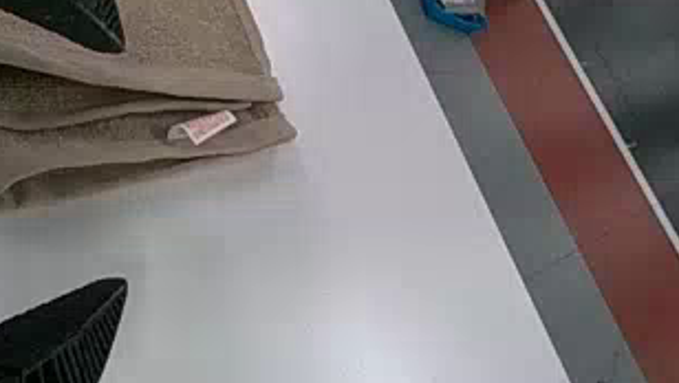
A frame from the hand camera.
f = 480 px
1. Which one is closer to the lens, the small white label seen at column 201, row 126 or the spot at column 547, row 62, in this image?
the small white label seen at column 201, row 126
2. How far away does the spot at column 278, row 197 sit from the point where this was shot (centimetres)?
about 28 cm
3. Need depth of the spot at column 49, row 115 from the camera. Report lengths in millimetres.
about 211 mm
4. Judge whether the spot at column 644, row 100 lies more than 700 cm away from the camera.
no
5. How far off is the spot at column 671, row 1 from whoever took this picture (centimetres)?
about 451 cm
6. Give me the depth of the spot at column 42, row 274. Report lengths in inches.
about 8 in
